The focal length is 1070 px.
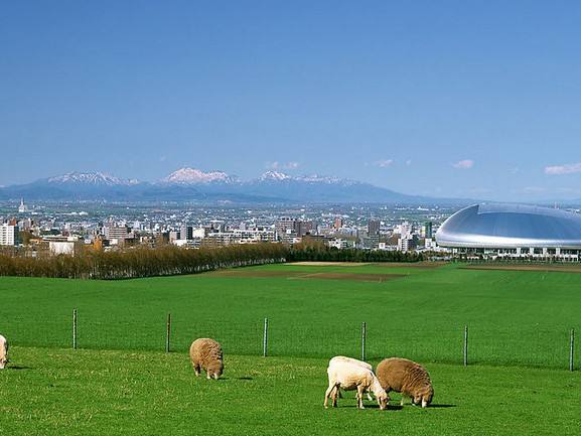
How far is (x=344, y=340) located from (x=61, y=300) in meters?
28.1

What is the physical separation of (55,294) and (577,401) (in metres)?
50.0

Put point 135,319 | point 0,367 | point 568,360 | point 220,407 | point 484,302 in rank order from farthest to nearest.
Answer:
point 484,302, point 135,319, point 568,360, point 0,367, point 220,407

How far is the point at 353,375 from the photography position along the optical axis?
71.3 ft

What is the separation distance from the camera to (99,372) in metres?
26.6

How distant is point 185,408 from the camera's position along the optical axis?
21229 mm

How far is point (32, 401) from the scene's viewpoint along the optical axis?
21.3 m

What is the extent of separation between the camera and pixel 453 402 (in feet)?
77.8

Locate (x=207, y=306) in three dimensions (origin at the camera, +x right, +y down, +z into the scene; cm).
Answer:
(-469, 504, 6072)

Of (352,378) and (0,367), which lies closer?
(352,378)

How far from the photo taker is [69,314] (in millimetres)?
52193

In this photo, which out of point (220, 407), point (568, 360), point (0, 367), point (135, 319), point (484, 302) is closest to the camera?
point (220, 407)

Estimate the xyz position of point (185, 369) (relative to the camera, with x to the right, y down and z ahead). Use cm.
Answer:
(-274, 396, 2802)

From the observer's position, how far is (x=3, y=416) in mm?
19469

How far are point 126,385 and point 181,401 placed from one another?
253cm

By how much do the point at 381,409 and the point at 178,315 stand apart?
3170 centimetres

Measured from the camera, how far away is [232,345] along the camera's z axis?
123ft

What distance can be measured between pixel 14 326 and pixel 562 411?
27.5 m

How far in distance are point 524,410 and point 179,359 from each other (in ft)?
37.6

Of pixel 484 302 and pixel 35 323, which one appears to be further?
pixel 484 302

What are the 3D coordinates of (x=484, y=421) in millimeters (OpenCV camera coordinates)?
(3826, 4005, 20972)

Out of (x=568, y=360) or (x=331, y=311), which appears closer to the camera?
(x=568, y=360)

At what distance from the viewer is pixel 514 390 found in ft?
86.9
